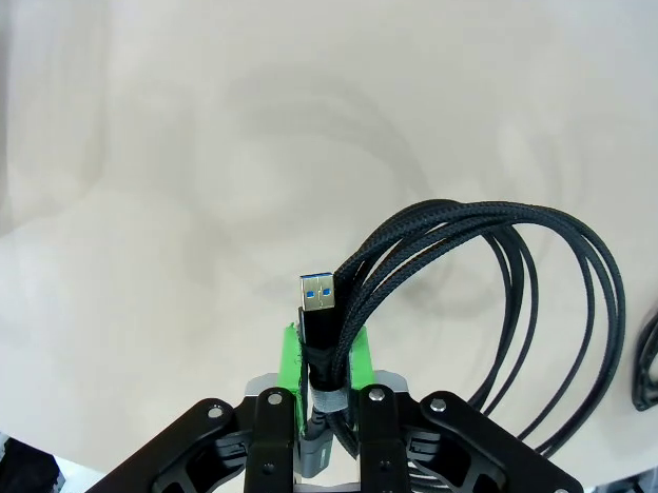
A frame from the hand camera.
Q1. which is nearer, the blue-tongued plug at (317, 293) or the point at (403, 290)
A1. the blue-tongued plug at (317, 293)

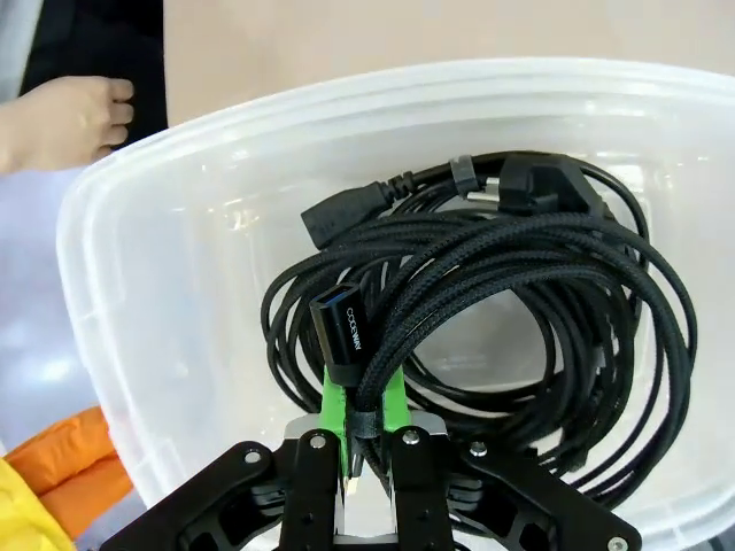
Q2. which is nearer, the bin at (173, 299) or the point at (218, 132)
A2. the point at (218, 132)

